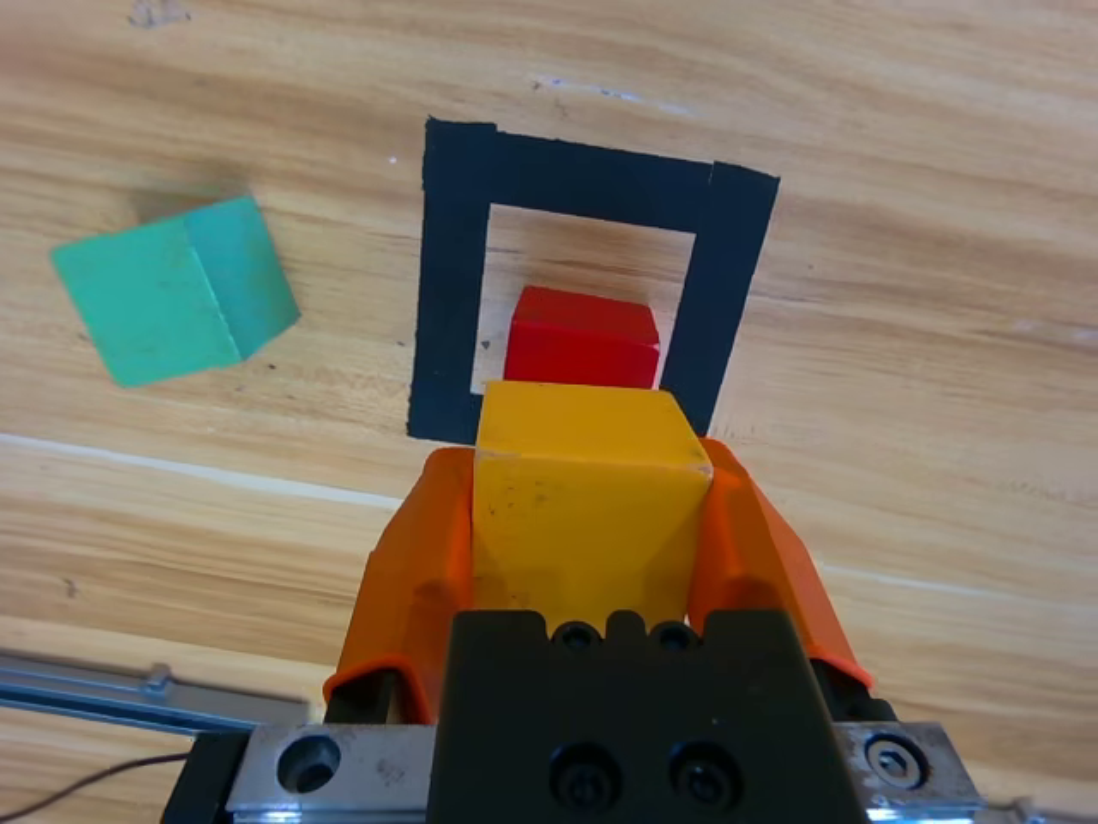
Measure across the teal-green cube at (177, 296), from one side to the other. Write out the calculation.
Actual size ~ 4.0 cm
Edge pixels: (158, 222), (198, 371)
Size in pixels = sqrt((198 - 158)**2 + (371 - 222)**2) = 154 px
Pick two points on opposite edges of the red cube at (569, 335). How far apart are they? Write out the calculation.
Actual size ~ 3.9 cm
Edge pixels: (509, 332), (660, 341)
Size in pixels = sqrt((660 - 509)**2 + (341 - 332)**2) = 151 px
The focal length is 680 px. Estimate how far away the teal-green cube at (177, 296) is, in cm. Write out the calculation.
Distance = focal length * actual size / size in pixels = 680 * 4.0 / 154 = 17.7 cm
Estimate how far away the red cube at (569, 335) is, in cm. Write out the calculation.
Distance = focal length * actual size / size in pixels = 680 * 3.9 / 151 = 17.6 cm
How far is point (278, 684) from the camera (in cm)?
29.4
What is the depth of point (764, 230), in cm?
19.9
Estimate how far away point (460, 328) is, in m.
0.22
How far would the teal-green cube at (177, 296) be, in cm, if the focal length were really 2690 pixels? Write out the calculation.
Distance = focal length * actual size / size in pixels = 2690 * 4.0 / 154 = 69.9 cm
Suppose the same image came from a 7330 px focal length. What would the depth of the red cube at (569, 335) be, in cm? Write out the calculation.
Distance = focal length * actual size / size in pixels = 7330 * 3.9 / 151 = 189.3 cm
